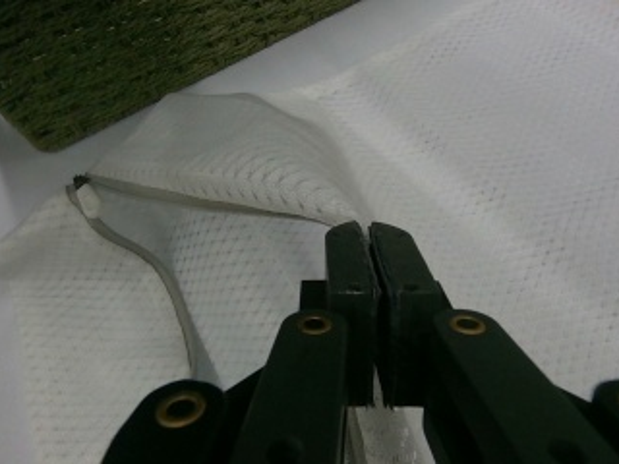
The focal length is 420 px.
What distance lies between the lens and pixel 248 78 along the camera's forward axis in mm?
320

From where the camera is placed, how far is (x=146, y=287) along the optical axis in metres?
0.25

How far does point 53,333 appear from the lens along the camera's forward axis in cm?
23.9

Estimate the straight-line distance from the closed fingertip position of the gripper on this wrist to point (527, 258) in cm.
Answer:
15.4

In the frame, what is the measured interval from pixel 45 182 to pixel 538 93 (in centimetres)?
34.2

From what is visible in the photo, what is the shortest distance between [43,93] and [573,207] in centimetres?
33.1

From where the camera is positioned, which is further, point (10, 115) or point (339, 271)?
point (10, 115)

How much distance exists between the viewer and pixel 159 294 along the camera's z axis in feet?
0.80

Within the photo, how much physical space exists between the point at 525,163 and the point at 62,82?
295 mm

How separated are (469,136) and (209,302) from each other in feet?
0.63

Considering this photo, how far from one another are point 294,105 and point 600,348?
0.771ft

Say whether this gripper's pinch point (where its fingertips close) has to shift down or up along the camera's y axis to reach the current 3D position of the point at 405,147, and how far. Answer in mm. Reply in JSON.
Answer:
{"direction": "up", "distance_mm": 61}

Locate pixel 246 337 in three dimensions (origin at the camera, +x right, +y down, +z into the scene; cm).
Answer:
(-3.2, 5.5, 22.1)

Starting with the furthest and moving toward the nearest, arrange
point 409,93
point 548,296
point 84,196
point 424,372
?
point 409,93 → point 84,196 → point 548,296 → point 424,372

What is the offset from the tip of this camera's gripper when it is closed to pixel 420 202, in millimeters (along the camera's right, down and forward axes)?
(53, -24, 137)

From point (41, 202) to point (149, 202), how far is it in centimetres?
8.8

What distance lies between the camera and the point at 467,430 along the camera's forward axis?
59 millimetres

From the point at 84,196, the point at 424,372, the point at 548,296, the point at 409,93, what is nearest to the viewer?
the point at 424,372

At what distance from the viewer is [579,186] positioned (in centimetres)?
24.0

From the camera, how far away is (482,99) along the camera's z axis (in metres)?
0.28

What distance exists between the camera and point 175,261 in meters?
0.25

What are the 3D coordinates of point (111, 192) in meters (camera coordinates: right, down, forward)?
(-0.117, -0.024, 0.254)

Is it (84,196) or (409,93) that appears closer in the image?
(84,196)

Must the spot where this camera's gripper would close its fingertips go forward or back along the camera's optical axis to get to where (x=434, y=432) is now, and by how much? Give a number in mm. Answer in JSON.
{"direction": "back", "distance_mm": 41}

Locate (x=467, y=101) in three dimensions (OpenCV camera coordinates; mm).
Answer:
(108, -90, 283)

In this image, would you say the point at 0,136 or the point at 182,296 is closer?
the point at 182,296

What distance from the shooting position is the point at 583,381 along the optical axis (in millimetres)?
191
